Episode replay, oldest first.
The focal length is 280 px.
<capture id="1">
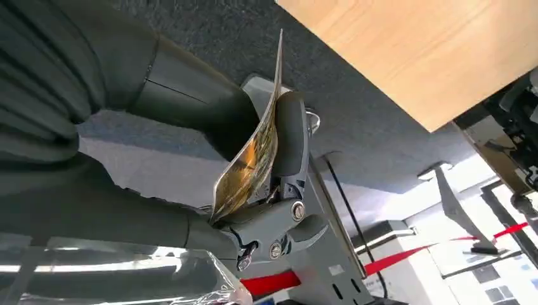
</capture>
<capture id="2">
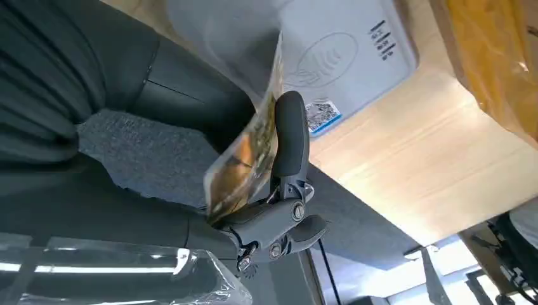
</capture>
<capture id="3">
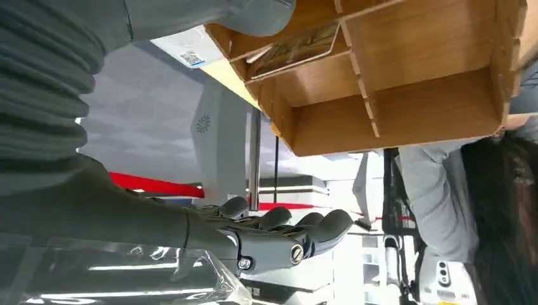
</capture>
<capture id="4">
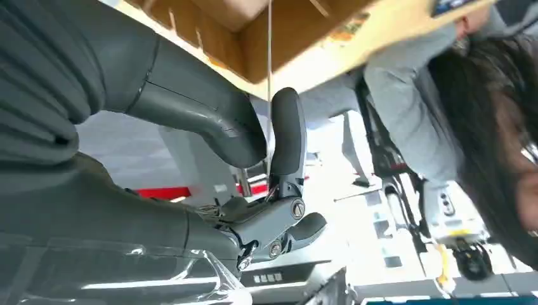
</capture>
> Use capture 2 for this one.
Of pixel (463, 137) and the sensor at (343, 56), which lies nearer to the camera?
That's the sensor at (343, 56).
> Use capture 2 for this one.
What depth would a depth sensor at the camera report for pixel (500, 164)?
I'd say 333mm.
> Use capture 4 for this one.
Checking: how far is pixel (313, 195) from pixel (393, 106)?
Somewhere around 5043mm.
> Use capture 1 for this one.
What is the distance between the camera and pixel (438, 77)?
Around 351mm.
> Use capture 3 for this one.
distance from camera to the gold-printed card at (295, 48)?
It's about 181mm away.
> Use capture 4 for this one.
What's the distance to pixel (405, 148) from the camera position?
Estimated at 606mm.
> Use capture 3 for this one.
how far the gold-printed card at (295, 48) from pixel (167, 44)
Estimated: 177mm.
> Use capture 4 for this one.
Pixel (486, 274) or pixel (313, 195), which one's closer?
The nearer one is pixel (486, 274).
